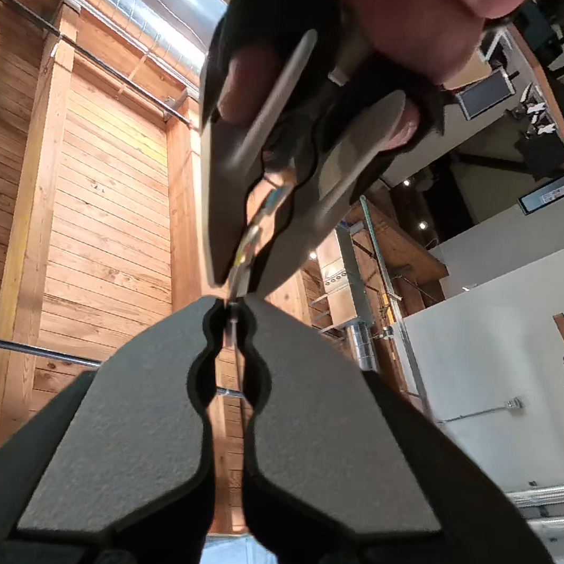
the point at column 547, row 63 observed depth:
241.1 cm
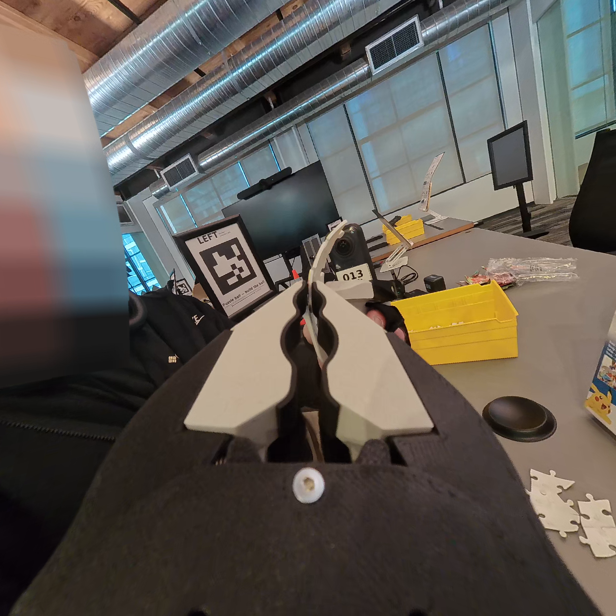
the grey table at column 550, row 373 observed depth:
46.6 cm
